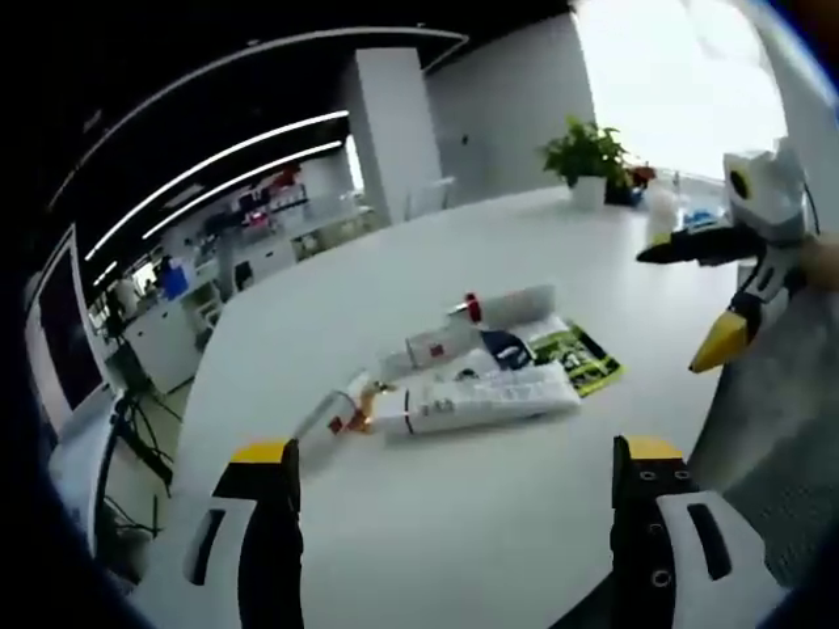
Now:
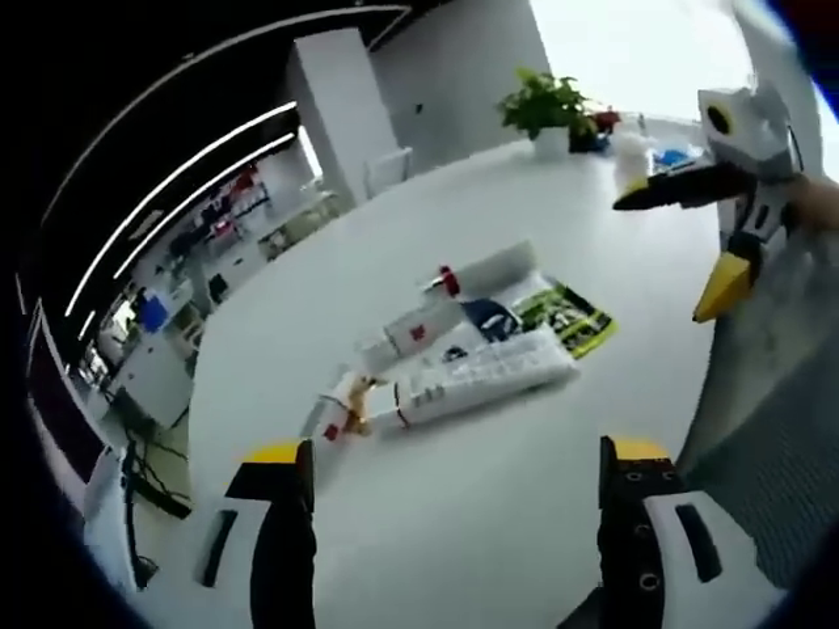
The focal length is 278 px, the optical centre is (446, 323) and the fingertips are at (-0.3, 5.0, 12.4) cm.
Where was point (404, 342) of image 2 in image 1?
[421, 356]
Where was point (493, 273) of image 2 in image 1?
[514, 308]
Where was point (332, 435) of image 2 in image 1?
[336, 429]
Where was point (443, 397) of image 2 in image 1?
[452, 411]
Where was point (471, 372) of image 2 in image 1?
[480, 393]
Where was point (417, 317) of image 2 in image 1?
[437, 336]
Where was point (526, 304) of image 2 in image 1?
[542, 341]
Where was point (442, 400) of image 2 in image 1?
[450, 414]
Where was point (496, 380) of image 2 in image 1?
[504, 404]
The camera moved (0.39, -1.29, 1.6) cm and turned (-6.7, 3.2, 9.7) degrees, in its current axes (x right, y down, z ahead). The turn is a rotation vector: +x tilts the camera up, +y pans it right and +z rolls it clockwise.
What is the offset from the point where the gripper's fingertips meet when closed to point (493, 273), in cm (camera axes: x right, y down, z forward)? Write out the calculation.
In image 1: (514, 308)
Lens distortion: small
Without the rotation = (514, 308) rotated by (6.7, -3.2, -9.7) degrees = (492, 266)
Shift in y = 266 - 273 = -7 px, too small to triangulate
Depth by eye ≈ 34.0 cm
Right of the camera = (x - centre x) * depth / focal length = (493 - 446) * 34.0 / 278 = 5.7 cm
Down from the camera = (y - centre y) * depth / focal length = (273 - 323) * 34.0 / 278 = -6.1 cm
Offset = (right, down, depth) - fingertips = (5.7, -6.1, 34.0) - (-0.3, 5.0, 12.4) = (6.0, -11.1, 21.6) cm
Between the fingers? no
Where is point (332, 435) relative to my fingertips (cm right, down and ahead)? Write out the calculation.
In image 1: (336, 429)
Lens distortion: large, but it mostly cancels out here
Without the rotation = (336, 429) rotated by (6.7, -3.2, -9.7) degrees = (339, 413)
Shift in y = 413 - 435 = -22 px
Pixels from centre = 413 - 323 = 90 px
Depth = (focal length * move down - pixels from centre * move ahead) / shift = (278 * (-1.29) - 90 * 1.6) / (-22) = (-358.62 - 144) / (-22) = -502.62 / (-22) = 22.8 cm
Right of the camera ≈ -10.7 cm
Down from the camera ≈ 10.5 cm
Offset = (right, down, depth) - fingertips = (-10.7, 10.5, 22.8) - (-0.3, 5.0, 12.4) = (-10.4, 5.5, 10.4) cm
Between the fingers? no
